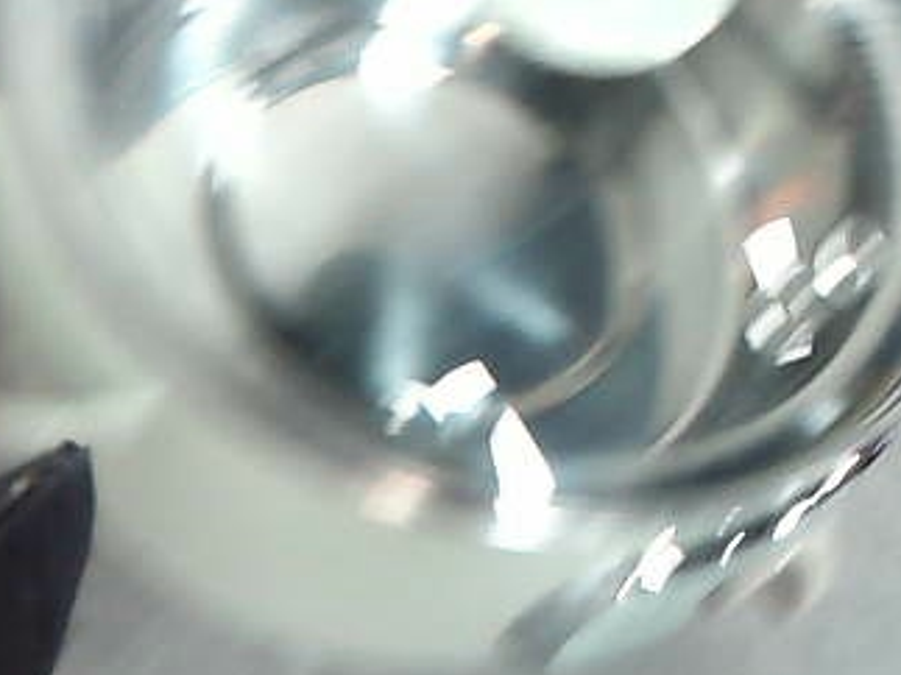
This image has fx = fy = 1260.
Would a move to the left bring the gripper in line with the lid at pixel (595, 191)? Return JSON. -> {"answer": false}
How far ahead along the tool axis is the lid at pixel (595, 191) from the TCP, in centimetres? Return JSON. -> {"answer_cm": 28.5}
